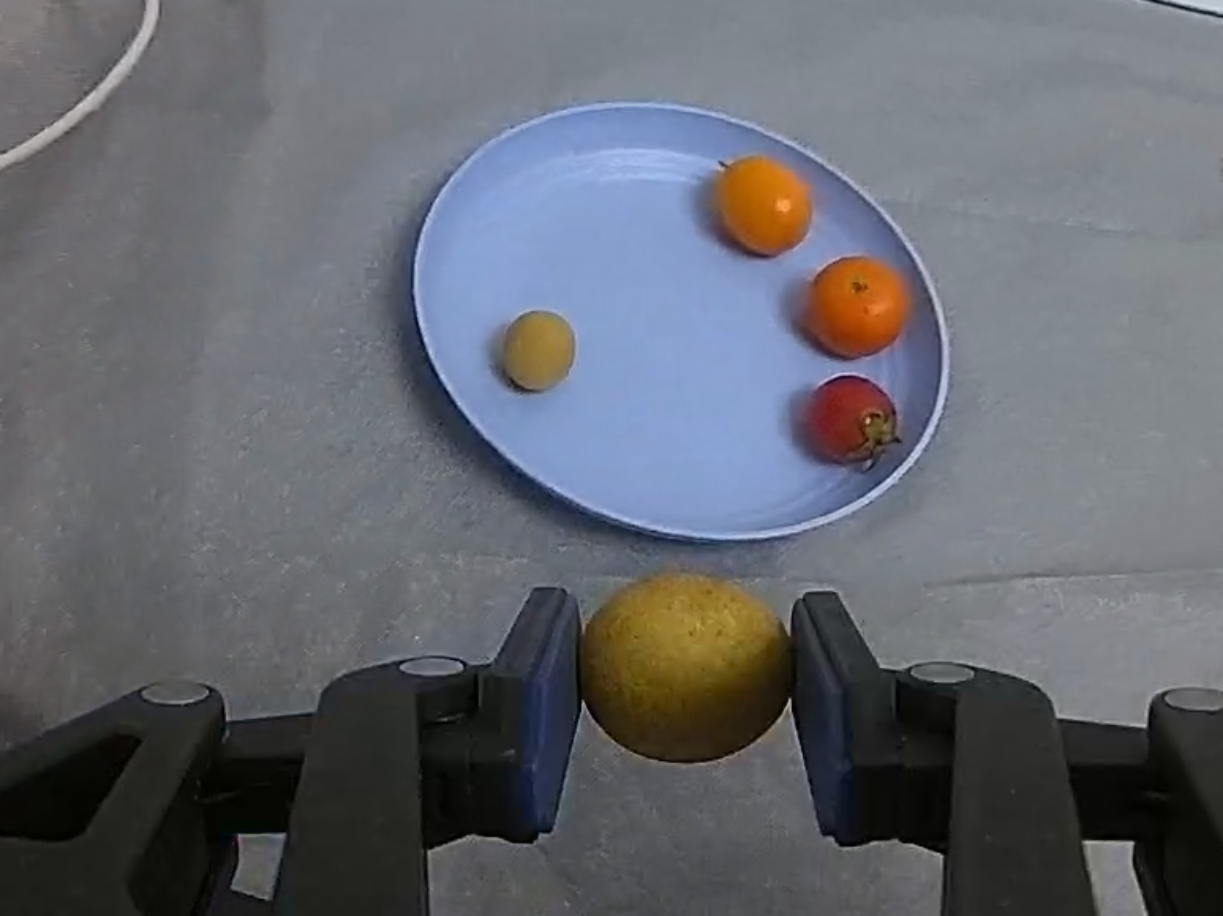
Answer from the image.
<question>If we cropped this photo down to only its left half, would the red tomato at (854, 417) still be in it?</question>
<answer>no</answer>
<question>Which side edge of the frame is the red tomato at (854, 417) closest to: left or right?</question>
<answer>right</answer>
